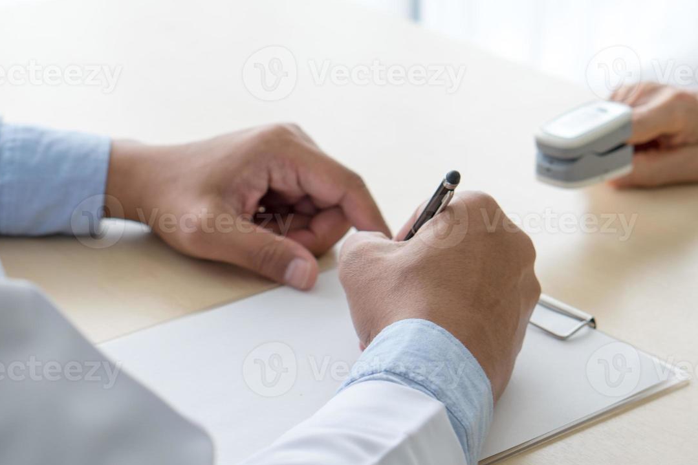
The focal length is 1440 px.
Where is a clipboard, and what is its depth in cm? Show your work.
Position in the image: (328, 354)
Edges: (104, 350), (684, 383)
Span in pixels = √((684 - 104)² + (383 - 350)²) = 581 px
True span ≈ 31.2 cm
Distance from the camera = focal length · true span / span in pixels = 1440 · 31.2 / 581 = 77.3 cm
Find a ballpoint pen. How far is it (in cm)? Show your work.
Position in the image: (436, 202)
Edges: (405, 240), (459, 172)
Span in pixels = √((459 - 405)² + (240 - 172)²) = 87 px
True span ≈ 4.7 cm
Distance from the camera = focal length · true span / span in pixels = 1440 · 4.7 / 87 = 77.8 cm
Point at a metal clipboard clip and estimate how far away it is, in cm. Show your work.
Position in the image: (559, 313)
Edges: (533, 312), (596, 326)
Span in pixels = √((596 - 533)² + (326 - 312)²) = 65 px
True span ≈ 3.7 cm
Distance from the camera = focal length · true span / span in pixels = 1440 · 3.7 / 65 = 82.0 cm
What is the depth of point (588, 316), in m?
0.810
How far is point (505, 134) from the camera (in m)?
1.031
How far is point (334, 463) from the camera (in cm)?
65.8
